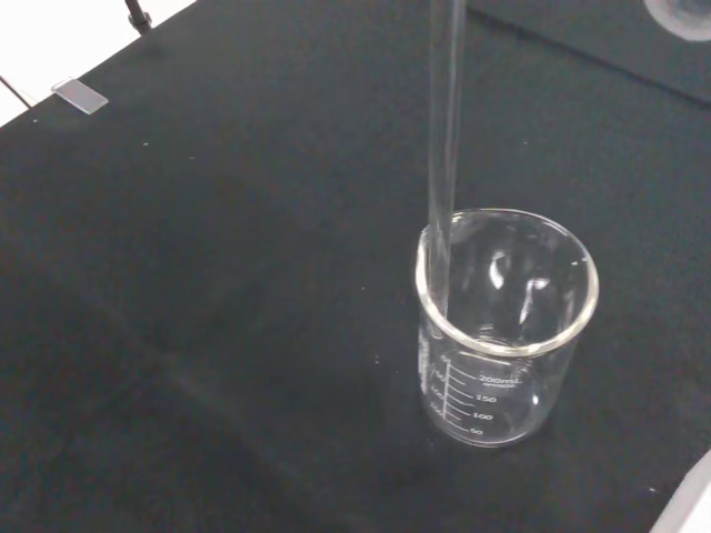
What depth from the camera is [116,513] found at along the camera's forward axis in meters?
0.32

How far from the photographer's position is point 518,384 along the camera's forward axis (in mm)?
269

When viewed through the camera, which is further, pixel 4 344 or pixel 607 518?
pixel 4 344

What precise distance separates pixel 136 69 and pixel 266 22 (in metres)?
0.11

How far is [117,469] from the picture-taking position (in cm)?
32.7

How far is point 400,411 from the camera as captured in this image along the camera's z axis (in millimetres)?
338

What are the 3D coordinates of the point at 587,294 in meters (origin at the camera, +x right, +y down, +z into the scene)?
(0.086, 0.010, 0.257)

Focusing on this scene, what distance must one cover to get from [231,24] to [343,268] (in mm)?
259

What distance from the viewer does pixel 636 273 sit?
14.94 inches

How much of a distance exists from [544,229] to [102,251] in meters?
0.26

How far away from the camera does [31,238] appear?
16.43 inches

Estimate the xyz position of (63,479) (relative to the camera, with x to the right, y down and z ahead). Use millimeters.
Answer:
(-140, 101, 326)

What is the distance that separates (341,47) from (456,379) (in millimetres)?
323

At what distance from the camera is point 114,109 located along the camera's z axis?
48.5 cm

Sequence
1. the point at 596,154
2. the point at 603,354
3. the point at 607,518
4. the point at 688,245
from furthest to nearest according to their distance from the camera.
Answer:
1. the point at 596,154
2. the point at 688,245
3. the point at 603,354
4. the point at 607,518

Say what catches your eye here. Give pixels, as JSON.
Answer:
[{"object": "glass rod", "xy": [444, 154]}, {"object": "glass beaker", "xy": [506, 332]}]

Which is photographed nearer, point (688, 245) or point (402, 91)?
point (688, 245)

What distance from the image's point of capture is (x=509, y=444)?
0.32 meters
